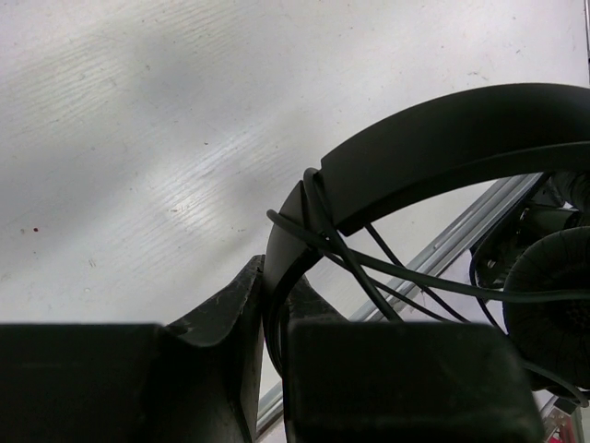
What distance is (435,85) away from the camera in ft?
1.225

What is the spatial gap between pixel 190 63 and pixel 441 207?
1.019ft

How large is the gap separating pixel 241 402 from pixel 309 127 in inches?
10.57

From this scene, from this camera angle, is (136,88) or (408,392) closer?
(408,392)

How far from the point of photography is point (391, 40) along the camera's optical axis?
334 millimetres

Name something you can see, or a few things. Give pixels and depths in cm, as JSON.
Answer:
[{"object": "headband", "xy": [442, 138], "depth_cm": 7.4}]

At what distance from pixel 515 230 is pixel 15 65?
55.2 centimetres

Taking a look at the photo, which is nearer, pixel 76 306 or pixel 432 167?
pixel 432 167

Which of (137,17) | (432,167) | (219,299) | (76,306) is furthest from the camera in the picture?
(76,306)

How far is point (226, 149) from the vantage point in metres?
0.281

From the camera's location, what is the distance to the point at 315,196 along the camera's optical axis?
88 mm

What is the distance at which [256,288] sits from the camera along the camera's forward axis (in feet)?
0.360

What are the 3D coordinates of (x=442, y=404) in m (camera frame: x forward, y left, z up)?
(0.030, -0.013, -0.015)

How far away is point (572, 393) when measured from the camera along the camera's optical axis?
0.492 feet

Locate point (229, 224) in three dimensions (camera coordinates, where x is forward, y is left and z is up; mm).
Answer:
(295, 48, 0)

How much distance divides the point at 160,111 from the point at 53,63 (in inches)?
2.61

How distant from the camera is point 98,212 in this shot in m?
0.247

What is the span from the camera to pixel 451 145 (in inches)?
2.82
